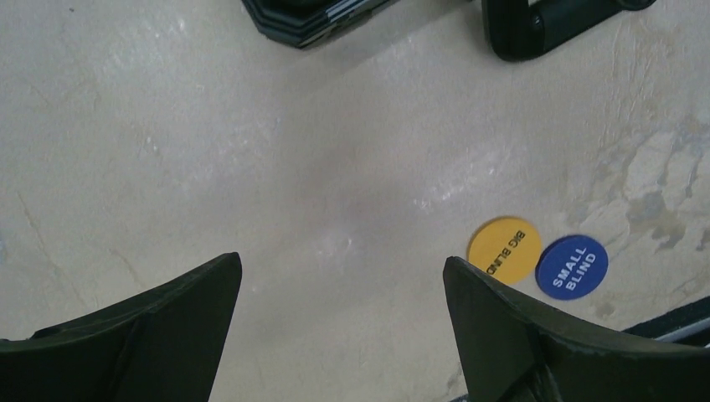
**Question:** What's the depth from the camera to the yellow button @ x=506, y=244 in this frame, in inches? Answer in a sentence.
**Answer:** The yellow button @ x=506, y=244 is at a depth of 9.1 inches.

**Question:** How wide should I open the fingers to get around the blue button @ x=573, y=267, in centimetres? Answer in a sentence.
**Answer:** The blue button @ x=573, y=267 is approximately 4.7 centimetres in width.

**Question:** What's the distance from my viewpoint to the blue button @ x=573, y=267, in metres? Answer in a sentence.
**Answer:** Looking through the camera, the blue button @ x=573, y=267 is about 0.238 metres away.

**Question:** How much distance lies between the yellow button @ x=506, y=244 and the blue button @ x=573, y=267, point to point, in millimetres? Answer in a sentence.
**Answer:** The Euclidean distance from the yellow button @ x=506, y=244 to the blue button @ x=573, y=267 measures 50 millimetres.

